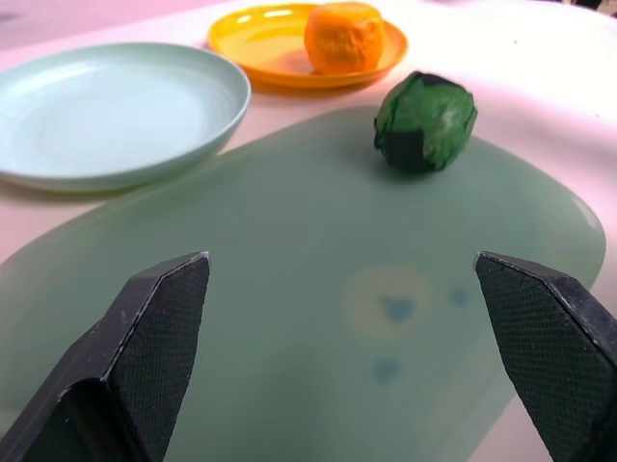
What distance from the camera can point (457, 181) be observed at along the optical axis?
24.3 cm

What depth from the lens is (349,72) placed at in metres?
0.33

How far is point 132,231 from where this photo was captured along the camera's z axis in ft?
0.67

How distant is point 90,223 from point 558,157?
0.31 meters

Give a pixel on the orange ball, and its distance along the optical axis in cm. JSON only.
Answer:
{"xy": [346, 37], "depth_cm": 31.2}

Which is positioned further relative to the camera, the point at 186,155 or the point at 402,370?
the point at 186,155

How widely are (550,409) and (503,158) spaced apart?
0.23 metres

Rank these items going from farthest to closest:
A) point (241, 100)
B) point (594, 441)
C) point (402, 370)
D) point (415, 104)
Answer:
point (241, 100)
point (415, 104)
point (402, 370)
point (594, 441)

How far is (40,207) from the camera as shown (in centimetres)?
22.0

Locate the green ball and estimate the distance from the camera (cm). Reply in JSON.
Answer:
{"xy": [424, 119], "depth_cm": 21.5}

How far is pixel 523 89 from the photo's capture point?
35.0 cm

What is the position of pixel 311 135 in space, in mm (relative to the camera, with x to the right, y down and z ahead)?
(3, -70, 276)

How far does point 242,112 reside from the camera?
0.855 feet

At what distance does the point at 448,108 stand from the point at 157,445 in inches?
8.28

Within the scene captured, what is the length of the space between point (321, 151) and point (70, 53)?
0.23 meters

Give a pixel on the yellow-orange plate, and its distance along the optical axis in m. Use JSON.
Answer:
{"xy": [271, 39], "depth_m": 0.402}

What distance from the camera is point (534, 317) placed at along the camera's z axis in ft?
0.25

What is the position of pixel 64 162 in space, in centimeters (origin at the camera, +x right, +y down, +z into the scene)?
(-15.8, -4.6, 24.5)

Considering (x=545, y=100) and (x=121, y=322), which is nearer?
(x=121, y=322)

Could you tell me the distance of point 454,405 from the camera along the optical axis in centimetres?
14.4
